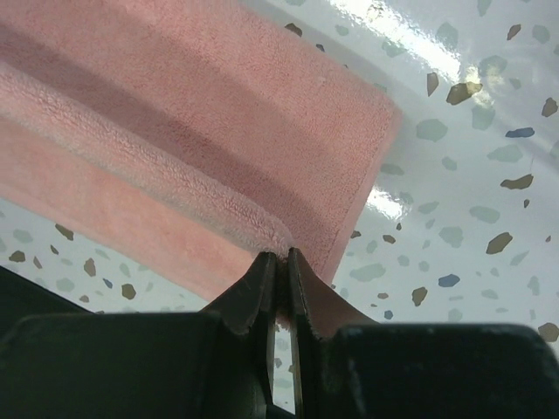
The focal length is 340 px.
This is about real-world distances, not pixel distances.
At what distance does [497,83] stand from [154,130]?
0.204 m

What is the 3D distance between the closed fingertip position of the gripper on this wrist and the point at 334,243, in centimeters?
4.5

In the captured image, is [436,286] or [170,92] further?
[436,286]

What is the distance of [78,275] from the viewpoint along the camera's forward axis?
0.322 meters

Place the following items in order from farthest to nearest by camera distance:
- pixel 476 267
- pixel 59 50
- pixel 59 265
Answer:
1. pixel 59 265
2. pixel 476 267
3. pixel 59 50

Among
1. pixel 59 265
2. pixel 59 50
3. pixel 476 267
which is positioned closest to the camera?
pixel 59 50

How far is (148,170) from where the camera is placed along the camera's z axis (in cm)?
12.6

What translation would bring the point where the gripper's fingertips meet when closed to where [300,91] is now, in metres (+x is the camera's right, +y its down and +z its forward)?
(0.009, -0.091, 0.053)

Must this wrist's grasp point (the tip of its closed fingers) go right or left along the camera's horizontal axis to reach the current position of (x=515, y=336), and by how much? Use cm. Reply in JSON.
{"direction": "right", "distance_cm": 2.3}

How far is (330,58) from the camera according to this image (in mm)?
211

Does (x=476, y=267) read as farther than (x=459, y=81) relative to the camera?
Yes

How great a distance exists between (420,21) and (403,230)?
13.7 centimetres

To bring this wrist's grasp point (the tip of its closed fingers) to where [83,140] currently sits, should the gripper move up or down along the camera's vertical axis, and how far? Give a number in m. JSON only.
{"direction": "up", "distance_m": 0.045}

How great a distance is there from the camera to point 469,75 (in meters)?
0.205

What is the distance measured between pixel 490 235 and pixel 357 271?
0.329 feet

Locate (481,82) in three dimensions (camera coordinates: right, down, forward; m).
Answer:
(0.118, -0.080, 0.205)

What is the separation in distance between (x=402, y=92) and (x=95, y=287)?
0.313 m

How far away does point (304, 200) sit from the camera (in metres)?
0.190

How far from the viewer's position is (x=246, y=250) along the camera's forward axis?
0.140 metres

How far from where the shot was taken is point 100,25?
192mm

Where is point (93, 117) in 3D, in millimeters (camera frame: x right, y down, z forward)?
(-69, -35, 122)

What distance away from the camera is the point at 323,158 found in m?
0.199

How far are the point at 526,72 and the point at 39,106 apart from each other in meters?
0.246

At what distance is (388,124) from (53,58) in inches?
7.82

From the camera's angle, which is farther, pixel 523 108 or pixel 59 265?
pixel 59 265

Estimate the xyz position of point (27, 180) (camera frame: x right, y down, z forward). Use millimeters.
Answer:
(-197, -26, 258)

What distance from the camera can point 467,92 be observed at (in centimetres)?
20.9
